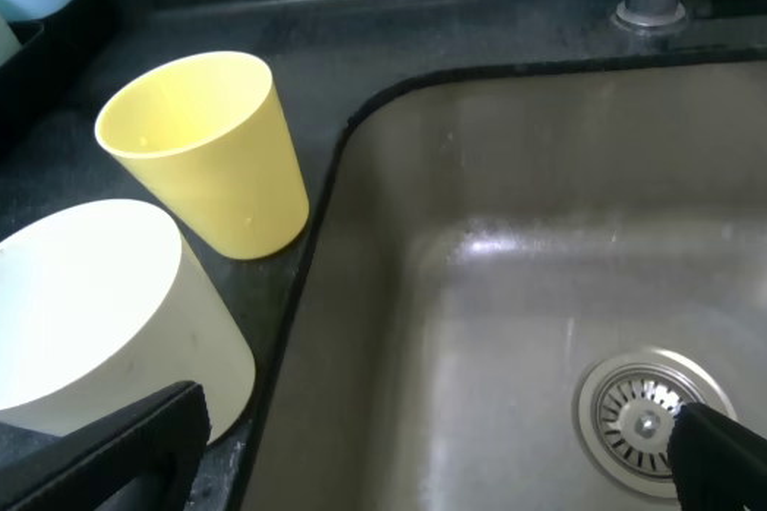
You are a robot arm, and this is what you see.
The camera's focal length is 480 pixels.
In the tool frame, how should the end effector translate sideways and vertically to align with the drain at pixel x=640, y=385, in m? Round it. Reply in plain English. The in-plane displacement from the gripper axis to the drain at pixel x=640, y=385 amounts to 0.16 m to the right and 0.20 m down.
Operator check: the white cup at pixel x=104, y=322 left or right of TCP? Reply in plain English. From the hand's current position, the white cup at pixel x=104, y=322 is to the left.
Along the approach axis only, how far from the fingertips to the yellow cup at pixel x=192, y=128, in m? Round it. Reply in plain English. Moving straight along its axis, the tool tip reaches the level of the yellow cup at pixel x=192, y=128 after 0.17 m.
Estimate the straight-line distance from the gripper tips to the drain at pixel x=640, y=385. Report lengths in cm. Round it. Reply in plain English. The gap from the gripper tips to the drain at pixel x=640, y=385 is around 34 cm.
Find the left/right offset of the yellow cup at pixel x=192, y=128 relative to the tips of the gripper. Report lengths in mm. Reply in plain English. For the fingers to line up with the yellow cup at pixel x=192, y=128, the hand should shift 129 mm to the left.
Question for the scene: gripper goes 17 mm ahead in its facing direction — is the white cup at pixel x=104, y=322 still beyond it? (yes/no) yes
